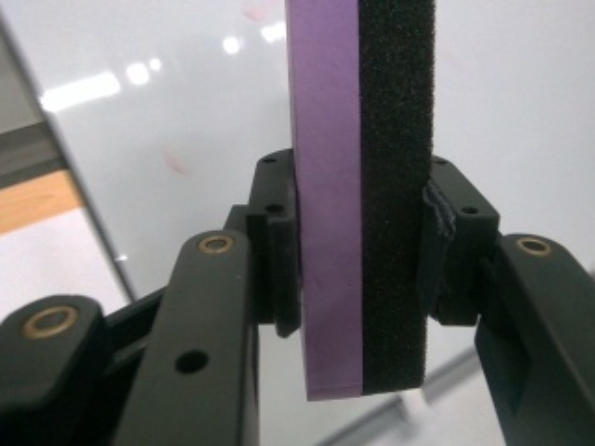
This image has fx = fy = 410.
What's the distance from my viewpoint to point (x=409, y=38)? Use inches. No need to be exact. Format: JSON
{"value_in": 3}
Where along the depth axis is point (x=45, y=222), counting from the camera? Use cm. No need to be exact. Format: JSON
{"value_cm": 38}
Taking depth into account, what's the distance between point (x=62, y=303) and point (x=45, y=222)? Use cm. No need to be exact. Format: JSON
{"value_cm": 37}
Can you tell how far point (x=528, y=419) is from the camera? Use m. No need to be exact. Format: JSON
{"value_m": 0.06}
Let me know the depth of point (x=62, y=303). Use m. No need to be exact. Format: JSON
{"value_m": 0.07}
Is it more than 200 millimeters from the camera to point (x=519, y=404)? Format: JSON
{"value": false}
